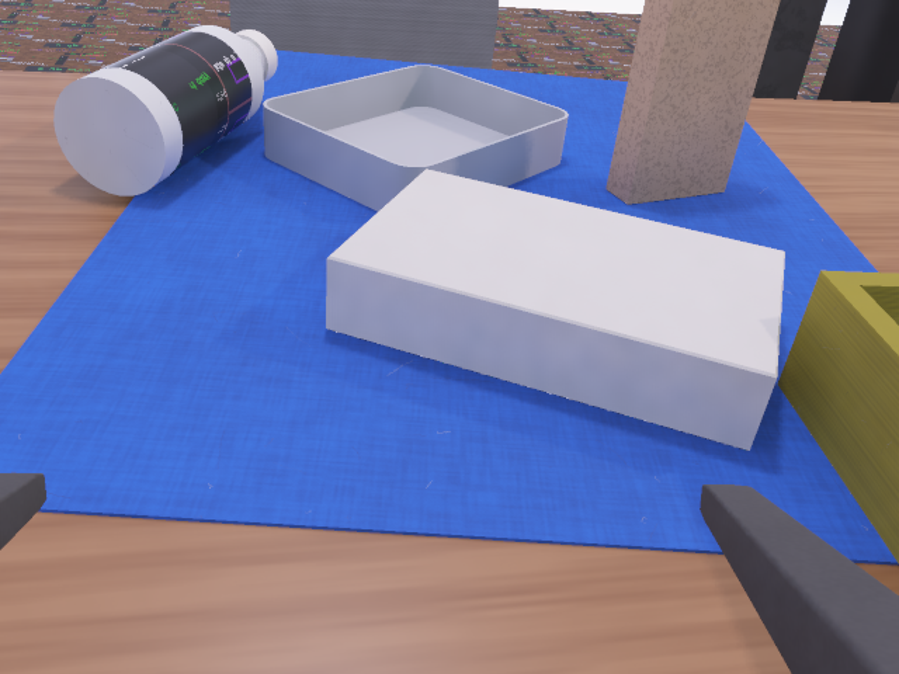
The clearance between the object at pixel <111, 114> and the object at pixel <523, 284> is 10.6 centimeters.
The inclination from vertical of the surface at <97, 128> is 0 deg.
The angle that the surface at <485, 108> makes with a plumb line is 0 deg.
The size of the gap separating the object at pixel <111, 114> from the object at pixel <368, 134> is 1.1 centimeters.
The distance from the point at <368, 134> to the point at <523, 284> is 21.8 centimeters.
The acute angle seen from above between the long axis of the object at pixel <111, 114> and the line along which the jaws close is 77 deg.
